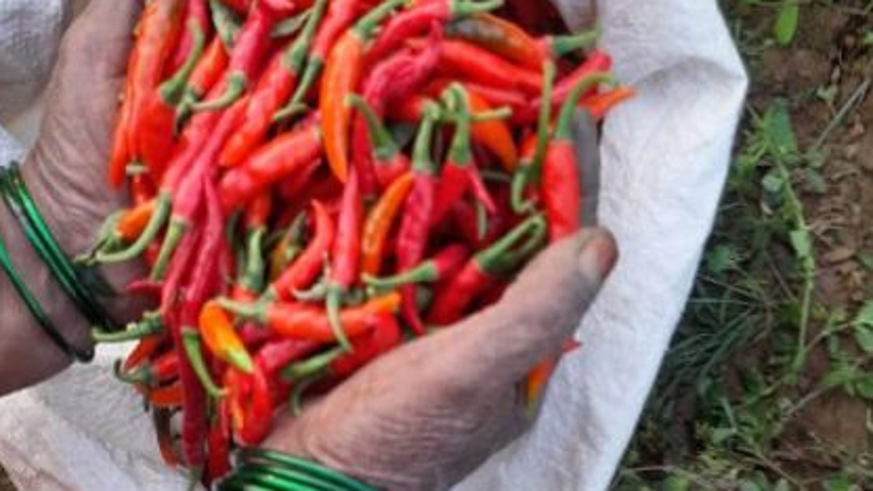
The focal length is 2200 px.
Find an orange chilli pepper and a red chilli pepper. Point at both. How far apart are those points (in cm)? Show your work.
Orange chilli pepper: pixel (382, 223), depth ≈ 71.3 cm
Red chilli pepper: pixel (418, 217), depth ≈ 70.8 cm
Difference across the image ≈ 1.2 cm
Depth difference = 71.3 - 70.8 = 0.5 cm
Distance = √(difference across the image² + depth difference²) = √(1.2² + 0.5²) = 1.3 cm
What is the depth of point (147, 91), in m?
0.752
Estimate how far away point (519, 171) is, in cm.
71.6
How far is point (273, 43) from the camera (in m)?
0.754
